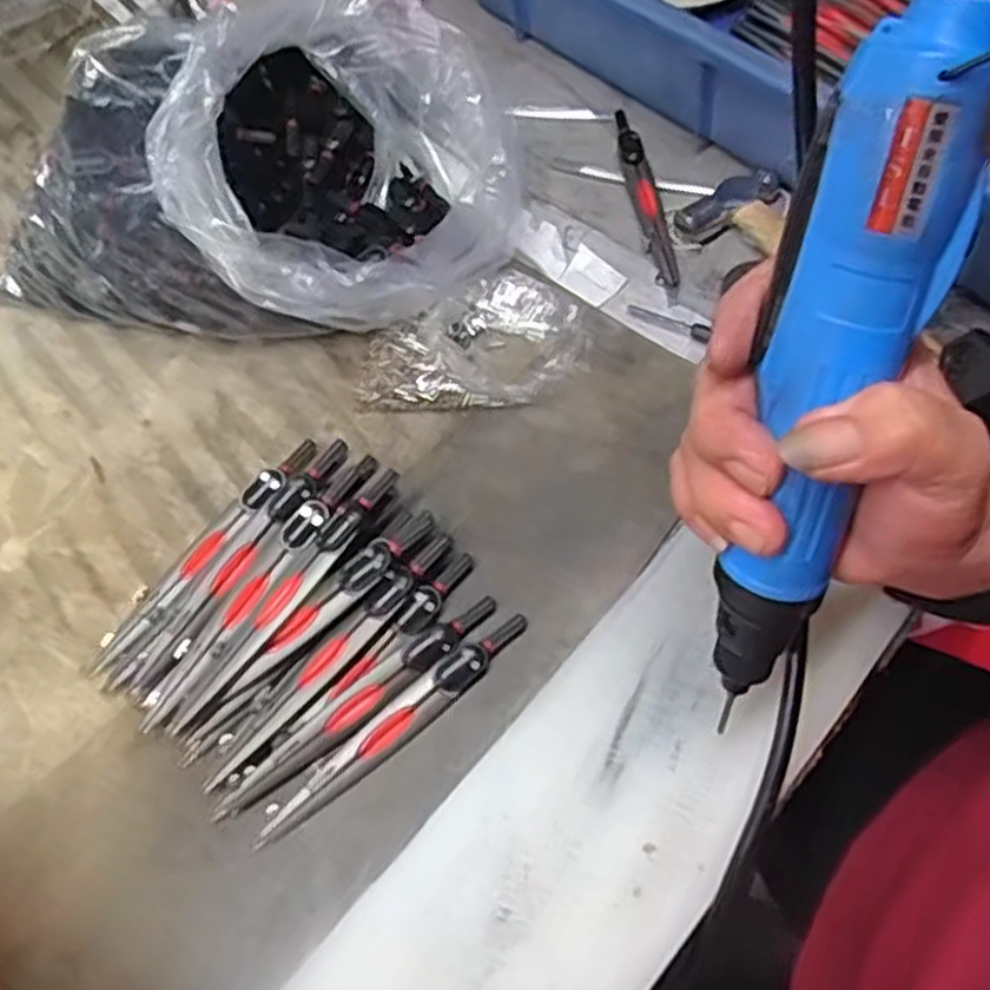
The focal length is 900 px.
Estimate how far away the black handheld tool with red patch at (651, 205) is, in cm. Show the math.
Edges: (616, 110), (676, 297)
Physical span: about 10.8 cm
Apparent span = sqrt((676 - 616)^2 + (297 - 110)^2) = 196 px
Distance = focal length * physical span / apparent span = 900 * 10.8 / 196 = 49.6 cm
